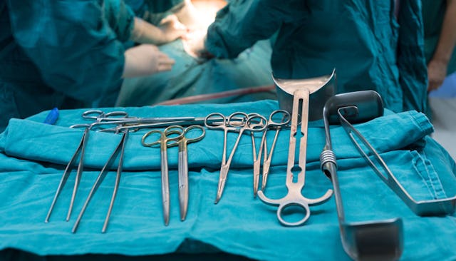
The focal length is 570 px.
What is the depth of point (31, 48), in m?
1.214
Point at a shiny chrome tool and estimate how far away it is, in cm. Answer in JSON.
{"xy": [302, 113], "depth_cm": 88.2}
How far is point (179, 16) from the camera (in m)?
1.841
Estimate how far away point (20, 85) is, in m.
1.334
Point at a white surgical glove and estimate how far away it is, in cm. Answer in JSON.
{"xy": [157, 33], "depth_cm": 178.7}
